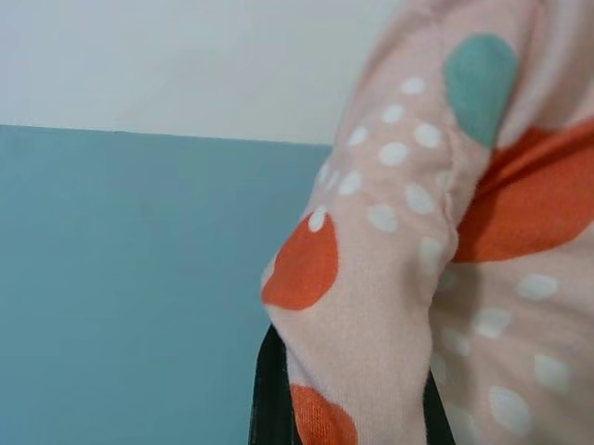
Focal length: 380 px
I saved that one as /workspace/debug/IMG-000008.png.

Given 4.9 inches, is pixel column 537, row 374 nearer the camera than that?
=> yes
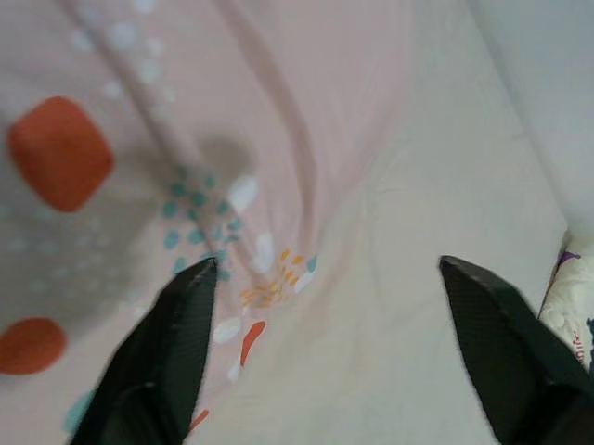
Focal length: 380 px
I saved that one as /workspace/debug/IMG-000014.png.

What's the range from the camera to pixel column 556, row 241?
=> 37.5 inches
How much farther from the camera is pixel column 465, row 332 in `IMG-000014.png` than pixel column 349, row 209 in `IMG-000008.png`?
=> 0.8 inches
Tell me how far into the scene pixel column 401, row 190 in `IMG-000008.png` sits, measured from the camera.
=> 3.3 inches
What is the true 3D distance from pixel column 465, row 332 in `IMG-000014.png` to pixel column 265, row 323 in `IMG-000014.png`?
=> 6.6 inches
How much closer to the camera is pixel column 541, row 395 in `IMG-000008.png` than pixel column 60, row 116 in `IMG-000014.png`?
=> 2.1 inches
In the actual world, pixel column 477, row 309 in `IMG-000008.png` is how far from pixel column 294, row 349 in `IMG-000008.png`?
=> 2.6 inches
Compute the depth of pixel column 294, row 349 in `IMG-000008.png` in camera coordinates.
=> 2.5 inches
